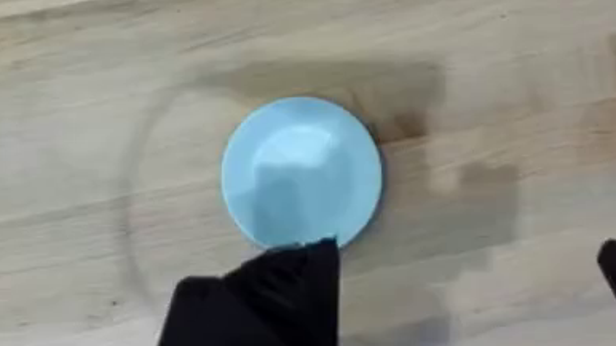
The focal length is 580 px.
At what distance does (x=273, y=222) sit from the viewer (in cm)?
42.6

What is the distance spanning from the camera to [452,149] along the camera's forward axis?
0.426 meters

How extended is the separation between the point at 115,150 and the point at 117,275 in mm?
91

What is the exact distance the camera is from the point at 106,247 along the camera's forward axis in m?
0.430

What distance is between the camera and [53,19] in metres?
0.421

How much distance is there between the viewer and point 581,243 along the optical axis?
43.1 cm

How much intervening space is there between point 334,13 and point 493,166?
161 mm

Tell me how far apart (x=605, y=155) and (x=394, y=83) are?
16.8cm

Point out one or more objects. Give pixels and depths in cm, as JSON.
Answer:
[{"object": "sky-blue plate", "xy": [304, 173], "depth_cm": 42.3}]

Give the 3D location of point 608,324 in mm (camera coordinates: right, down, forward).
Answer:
(234, 118, 434)

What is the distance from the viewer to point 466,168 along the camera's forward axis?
42.7 cm

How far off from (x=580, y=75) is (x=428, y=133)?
11.9cm

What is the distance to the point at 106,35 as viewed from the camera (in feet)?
1.383

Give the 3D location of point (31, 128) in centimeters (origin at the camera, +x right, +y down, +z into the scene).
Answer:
(-19.5, -3.1, 42.5)

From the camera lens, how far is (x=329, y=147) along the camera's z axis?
1.381 feet
